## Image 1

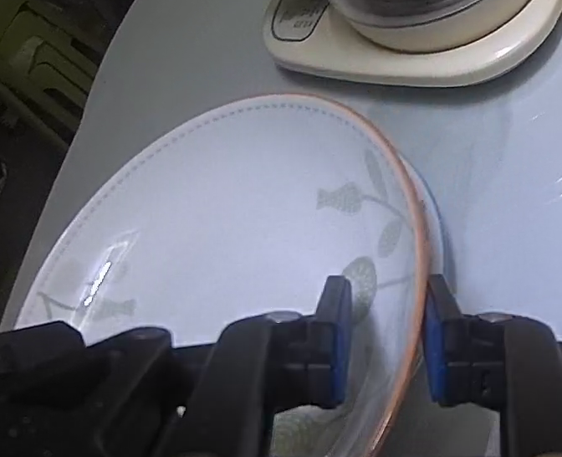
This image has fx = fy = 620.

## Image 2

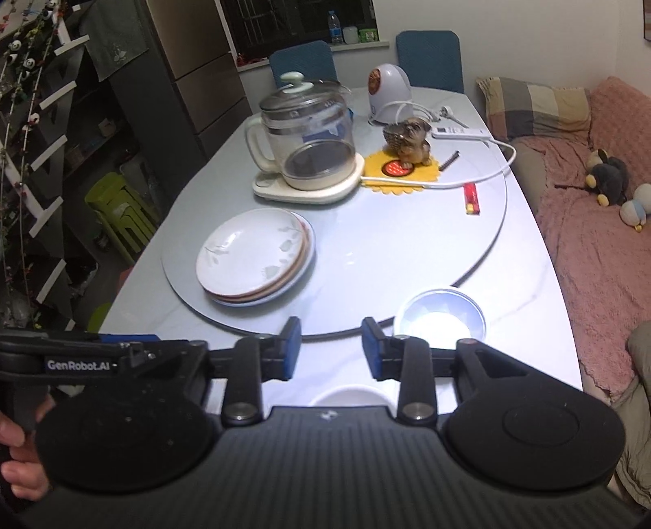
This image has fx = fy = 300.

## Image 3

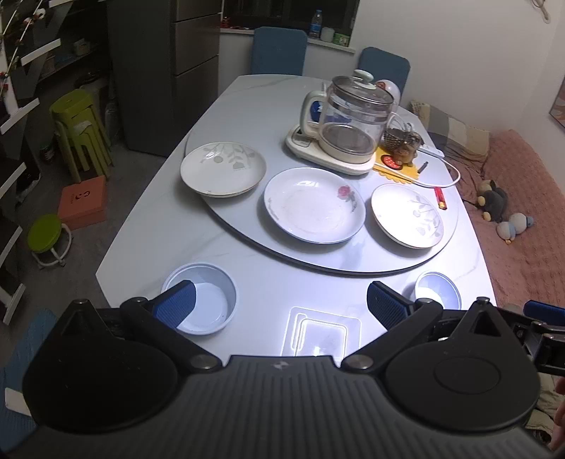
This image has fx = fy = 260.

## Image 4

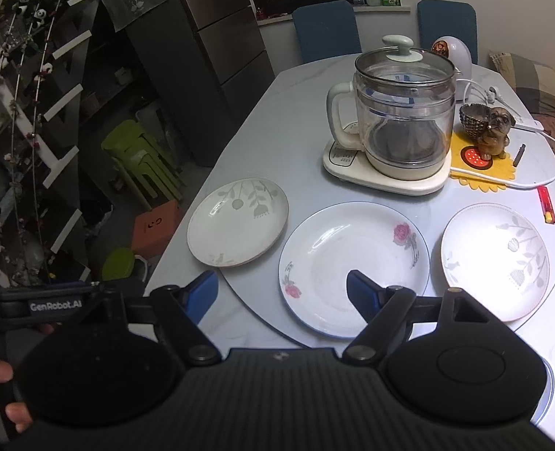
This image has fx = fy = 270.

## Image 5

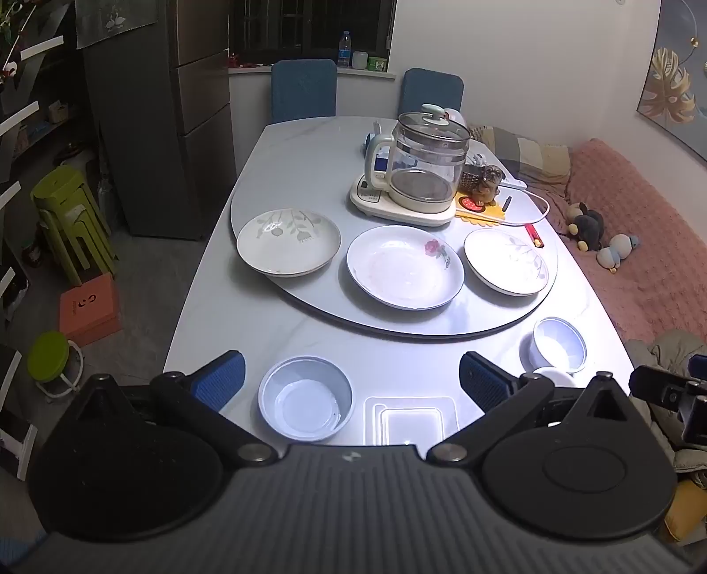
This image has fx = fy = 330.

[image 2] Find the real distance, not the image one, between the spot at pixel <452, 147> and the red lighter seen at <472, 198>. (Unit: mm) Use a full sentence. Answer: The distance of the spot at pixel <452, 147> from the red lighter seen at <472, 198> is about 210 mm.
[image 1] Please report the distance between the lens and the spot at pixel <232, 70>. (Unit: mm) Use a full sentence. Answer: Along the camera's viewing axis, the spot at pixel <232, 70> is 523 mm out.
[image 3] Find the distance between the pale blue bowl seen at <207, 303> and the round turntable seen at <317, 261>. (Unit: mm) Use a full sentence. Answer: The vector from the pale blue bowl seen at <207, 303> to the round turntable seen at <317, 261> has a length of 205 mm.
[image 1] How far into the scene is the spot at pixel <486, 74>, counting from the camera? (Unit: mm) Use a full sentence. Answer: The estimated depth of the spot at pixel <486, 74> from the camera is 339 mm.
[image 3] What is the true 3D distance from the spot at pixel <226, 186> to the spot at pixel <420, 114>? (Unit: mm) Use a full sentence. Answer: Between the spot at pixel <226, 186> and the spot at pixel <420, 114>, the distance is 1667 mm.
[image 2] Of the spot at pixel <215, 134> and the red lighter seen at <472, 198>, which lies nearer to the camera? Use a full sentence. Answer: Of the spot at pixel <215, 134> and the red lighter seen at <472, 198>, the camera is closer to the red lighter seen at <472, 198>.
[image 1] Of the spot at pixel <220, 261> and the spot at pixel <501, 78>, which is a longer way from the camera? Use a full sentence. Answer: As for the spot at pixel <220, 261> and the spot at pixel <501, 78>, the farther away is the spot at pixel <501, 78>.
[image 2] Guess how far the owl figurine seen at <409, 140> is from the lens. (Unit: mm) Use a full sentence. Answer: The owl figurine seen at <409, 140> appears at a camera distance of 558 mm.
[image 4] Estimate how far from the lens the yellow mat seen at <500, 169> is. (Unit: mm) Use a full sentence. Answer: The estimated depth of the yellow mat seen at <500, 169> from the camera is 381 mm.
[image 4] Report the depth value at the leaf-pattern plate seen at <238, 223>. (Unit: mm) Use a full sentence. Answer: The camera depth at the leaf-pattern plate seen at <238, 223> is 489 mm.
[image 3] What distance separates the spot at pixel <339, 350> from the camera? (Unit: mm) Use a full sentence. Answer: The camera depth at the spot at pixel <339, 350> is 382 mm.
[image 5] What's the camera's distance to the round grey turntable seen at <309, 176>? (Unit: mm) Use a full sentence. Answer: The estimated depth of the round grey turntable seen at <309, 176> from the camera is 823 mm.
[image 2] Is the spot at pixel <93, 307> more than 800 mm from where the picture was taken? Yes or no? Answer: Yes
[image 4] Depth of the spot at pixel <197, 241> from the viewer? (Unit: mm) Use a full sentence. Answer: Measured from the camera, the spot at pixel <197, 241> is 458 mm away.
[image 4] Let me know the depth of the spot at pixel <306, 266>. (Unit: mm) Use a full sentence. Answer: Measured from the camera, the spot at pixel <306, 266> is 366 mm away.
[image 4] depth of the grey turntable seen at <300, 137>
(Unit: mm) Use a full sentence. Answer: The grey turntable seen at <300, 137> sits 605 mm from the camera.
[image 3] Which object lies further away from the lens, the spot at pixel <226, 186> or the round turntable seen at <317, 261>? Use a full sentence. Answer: Of the spot at pixel <226, 186> and the round turntable seen at <317, 261>, the more distant from the viewpoint is the spot at pixel <226, 186>.
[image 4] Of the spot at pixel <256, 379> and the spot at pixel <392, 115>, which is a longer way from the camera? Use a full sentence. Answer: Of the spot at pixel <256, 379> and the spot at pixel <392, 115>, the more remote from the camera is the spot at pixel <392, 115>.
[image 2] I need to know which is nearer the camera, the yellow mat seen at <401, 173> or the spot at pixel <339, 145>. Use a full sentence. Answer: In the comparison between the yellow mat seen at <401, 173> and the spot at pixel <339, 145>, the closer to the camera is the spot at pixel <339, 145>.
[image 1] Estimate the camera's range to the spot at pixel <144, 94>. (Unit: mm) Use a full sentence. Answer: Looking through the camera, the spot at pixel <144, 94> is about 589 mm away.
